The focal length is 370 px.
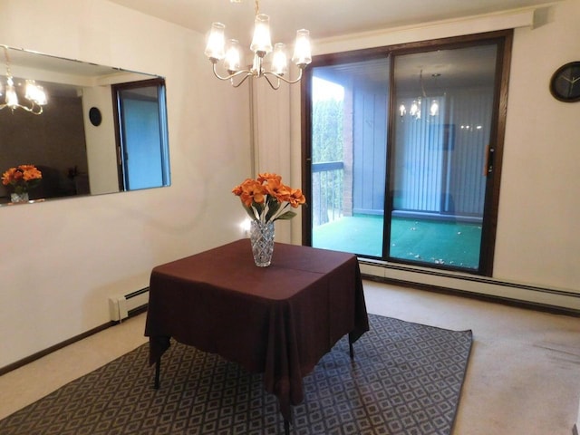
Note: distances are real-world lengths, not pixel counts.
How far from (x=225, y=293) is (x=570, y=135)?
119 inches

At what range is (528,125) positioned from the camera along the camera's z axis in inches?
122

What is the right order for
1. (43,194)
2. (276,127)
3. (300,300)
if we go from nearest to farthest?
(300,300), (43,194), (276,127)

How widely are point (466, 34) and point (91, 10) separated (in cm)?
302

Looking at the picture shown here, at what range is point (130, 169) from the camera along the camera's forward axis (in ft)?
9.96

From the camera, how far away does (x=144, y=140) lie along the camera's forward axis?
313 cm

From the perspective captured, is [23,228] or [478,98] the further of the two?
[478,98]

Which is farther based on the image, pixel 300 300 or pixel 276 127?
pixel 276 127

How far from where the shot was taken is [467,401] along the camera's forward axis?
205 centimetres

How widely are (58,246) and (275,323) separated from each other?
1.86m

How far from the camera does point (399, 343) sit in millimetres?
2641

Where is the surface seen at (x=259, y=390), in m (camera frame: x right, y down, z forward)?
(-0.18, 1.01, 2.13)

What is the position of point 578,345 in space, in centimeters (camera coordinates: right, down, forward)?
(205, 91, 259)

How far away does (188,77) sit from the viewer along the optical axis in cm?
351

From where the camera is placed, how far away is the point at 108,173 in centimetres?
285

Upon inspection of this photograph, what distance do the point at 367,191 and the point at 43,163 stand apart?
3.29 meters

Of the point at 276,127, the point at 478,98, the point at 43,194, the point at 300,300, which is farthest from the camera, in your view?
the point at 276,127

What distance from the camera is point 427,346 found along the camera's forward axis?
8.50 feet

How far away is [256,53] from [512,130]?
2.43 meters

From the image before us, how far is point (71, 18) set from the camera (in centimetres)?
253

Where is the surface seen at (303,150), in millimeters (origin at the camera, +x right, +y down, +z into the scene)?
(150, -759, 4168)

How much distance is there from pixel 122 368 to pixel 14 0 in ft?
7.83

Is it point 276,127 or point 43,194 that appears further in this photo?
point 276,127
